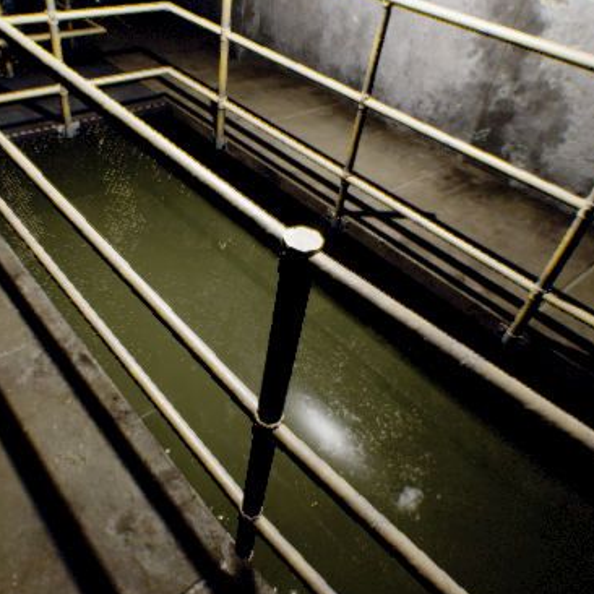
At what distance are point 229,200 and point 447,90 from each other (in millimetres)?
3567

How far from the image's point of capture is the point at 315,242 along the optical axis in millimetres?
876

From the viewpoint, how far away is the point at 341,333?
12.4 feet

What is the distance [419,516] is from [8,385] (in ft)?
7.36

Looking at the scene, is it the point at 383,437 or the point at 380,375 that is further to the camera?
the point at 380,375

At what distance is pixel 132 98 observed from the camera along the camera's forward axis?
4268 mm

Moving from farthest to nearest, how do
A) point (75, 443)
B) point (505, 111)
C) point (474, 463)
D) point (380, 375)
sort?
point (505, 111)
point (380, 375)
point (474, 463)
point (75, 443)

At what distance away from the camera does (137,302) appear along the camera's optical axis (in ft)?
12.7

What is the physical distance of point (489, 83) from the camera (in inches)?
149

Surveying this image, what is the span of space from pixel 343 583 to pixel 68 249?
3227 millimetres

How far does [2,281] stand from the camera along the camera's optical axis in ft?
7.97

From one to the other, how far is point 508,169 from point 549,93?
4.92 ft

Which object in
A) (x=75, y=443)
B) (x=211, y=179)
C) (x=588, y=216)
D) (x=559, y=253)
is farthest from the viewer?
(x=559, y=253)

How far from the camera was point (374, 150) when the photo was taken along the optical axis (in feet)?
13.4

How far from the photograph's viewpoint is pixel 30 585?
151 centimetres

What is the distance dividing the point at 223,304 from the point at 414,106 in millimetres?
2206

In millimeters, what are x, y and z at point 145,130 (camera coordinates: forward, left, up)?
(1124, 337, 367)

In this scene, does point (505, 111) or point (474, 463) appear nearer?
point (474, 463)

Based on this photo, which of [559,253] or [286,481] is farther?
[286,481]

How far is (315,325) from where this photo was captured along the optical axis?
385 centimetres

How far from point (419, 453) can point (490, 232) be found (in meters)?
1.46

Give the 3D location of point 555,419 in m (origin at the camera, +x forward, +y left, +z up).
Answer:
(0.69, -0.33, -0.16)

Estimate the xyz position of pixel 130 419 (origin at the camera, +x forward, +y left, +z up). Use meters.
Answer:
(1.98, 0.65, -0.48)
